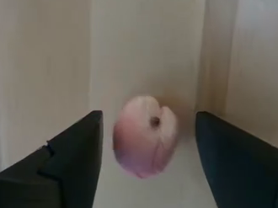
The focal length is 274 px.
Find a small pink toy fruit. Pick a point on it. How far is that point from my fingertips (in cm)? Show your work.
Where the fingertips would meet: pixel (150, 124), depth ≈ 11.0 cm
Small pink toy fruit: pixel (146, 135), depth ≈ 9.8 cm
Ahead = object depth − fingertip depth = 9.8 − 11.0 = -1.2 cm
Right of the fingertips ≈ -0.3 cm
Down from the fingertips ≈ 0.2 cm
Total distance = √(ahead² + right² + down²) = √((-1.2)² + (-0.3)² + 0.2²) = 1.3 cm
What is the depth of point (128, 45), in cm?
12.1
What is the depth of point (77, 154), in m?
0.070
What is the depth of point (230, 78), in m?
0.116
